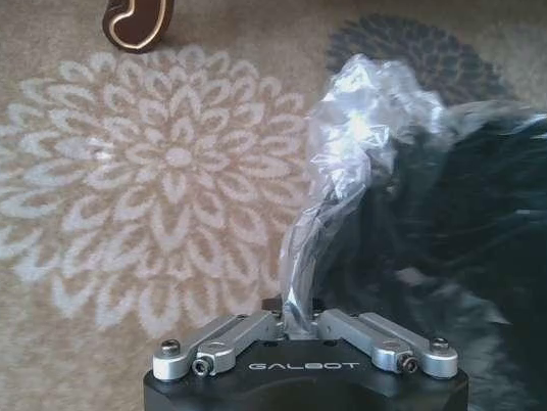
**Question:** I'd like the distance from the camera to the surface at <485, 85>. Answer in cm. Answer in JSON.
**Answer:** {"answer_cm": 75.4}

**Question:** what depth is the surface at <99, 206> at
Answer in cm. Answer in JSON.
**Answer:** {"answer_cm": 44.2}

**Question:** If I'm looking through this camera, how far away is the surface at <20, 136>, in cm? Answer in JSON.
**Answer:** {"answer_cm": 46.8}

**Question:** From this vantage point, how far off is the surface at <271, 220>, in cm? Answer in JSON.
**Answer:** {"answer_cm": 48.3}

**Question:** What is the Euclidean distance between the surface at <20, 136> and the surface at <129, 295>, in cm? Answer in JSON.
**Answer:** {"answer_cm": 24.1}

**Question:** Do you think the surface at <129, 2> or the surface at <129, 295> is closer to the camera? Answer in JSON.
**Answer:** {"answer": "surface at <129, 295>"}

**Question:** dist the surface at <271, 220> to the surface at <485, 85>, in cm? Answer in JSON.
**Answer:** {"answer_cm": 53.9}

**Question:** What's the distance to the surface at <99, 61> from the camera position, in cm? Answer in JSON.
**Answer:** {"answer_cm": 56.2}

